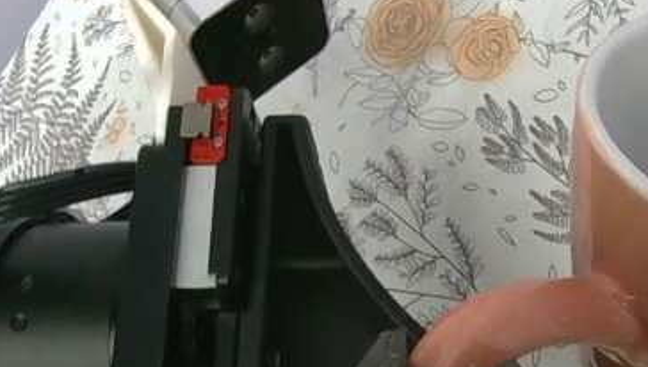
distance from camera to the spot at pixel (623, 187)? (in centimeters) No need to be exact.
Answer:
11 centimeters.
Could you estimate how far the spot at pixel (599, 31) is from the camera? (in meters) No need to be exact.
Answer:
0.25 meters.
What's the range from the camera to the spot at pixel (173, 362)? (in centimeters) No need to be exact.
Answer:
16 centimeters.
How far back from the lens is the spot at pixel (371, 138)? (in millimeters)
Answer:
299 millimeters.
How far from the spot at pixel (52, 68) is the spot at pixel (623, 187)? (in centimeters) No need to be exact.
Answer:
40 centimeters.
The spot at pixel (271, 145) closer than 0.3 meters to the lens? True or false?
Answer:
True.
